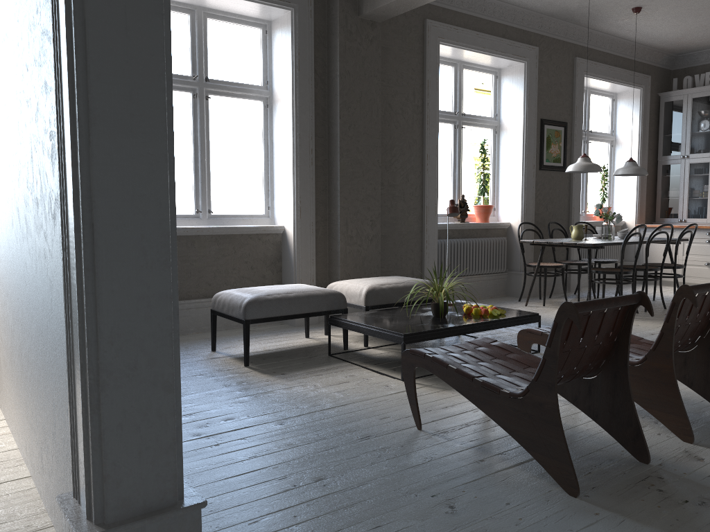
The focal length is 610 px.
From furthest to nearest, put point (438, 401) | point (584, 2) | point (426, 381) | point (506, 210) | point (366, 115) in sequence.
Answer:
point (506, 210)
point (584, 2)
point (366, 115)
point (426, 381)
point (438, 401)

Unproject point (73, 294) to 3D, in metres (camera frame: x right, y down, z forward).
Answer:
(-0.74, 0.07, 1.46)

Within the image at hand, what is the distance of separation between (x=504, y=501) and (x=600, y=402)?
0.75 m

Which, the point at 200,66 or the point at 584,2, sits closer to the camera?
the point at 200,66

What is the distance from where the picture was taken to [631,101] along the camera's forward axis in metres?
8.81

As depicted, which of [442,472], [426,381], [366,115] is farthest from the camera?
[366,115]

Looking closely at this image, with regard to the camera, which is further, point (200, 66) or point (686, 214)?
point (686, 214)

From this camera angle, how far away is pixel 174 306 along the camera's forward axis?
1507mm

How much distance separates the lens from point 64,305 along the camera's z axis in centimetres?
153

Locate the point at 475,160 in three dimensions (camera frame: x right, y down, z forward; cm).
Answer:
(191, -213, 1239)

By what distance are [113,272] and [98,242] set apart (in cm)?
8

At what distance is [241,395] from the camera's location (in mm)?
3472

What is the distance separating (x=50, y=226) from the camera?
1.78 metres

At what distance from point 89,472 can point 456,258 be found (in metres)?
5.69

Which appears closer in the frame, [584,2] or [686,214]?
[584,2]

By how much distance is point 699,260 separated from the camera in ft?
26.7

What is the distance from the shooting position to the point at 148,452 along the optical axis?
1.48m

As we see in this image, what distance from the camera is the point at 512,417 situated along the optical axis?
2457 mm

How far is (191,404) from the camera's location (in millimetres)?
3304

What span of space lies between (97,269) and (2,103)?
1.59 m

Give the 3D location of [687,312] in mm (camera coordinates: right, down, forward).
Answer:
(1465, 224, 2941)

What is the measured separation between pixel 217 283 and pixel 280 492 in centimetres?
329

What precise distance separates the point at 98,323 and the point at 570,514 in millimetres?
1650
